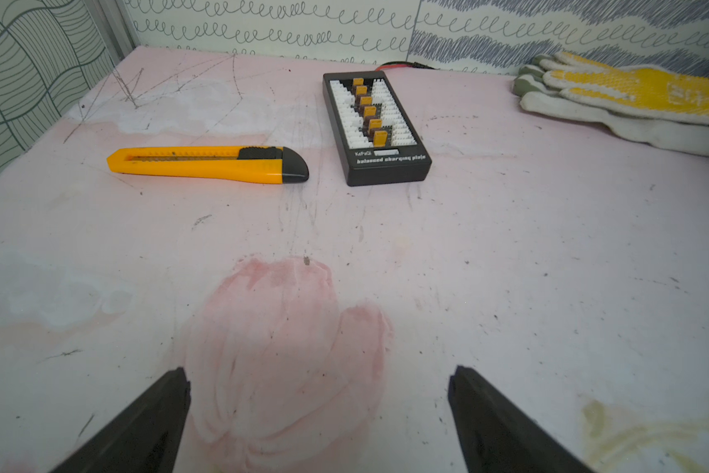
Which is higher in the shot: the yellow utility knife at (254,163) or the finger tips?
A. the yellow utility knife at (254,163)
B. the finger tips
A
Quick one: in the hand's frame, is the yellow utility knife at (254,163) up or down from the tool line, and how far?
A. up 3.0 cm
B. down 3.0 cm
A
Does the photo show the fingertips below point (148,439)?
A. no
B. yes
A
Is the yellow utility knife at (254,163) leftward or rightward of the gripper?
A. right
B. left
B
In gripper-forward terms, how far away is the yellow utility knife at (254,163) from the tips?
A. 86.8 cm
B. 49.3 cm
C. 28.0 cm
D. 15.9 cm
D
